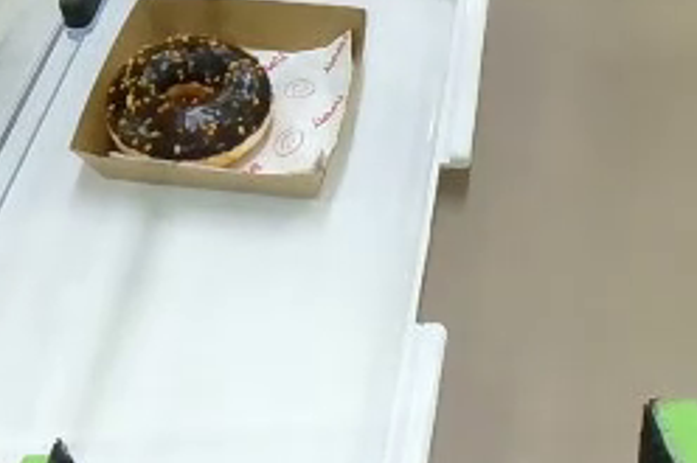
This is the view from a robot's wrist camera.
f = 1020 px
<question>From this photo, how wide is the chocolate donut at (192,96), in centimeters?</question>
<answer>The width of the chocolate donut at (192,96) is 9.1 centimeters.</answer>
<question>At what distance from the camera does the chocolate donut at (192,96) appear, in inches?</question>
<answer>The z-distance from the camera to the chocolate donut at (192,96) is 22.1 inches.</answer>
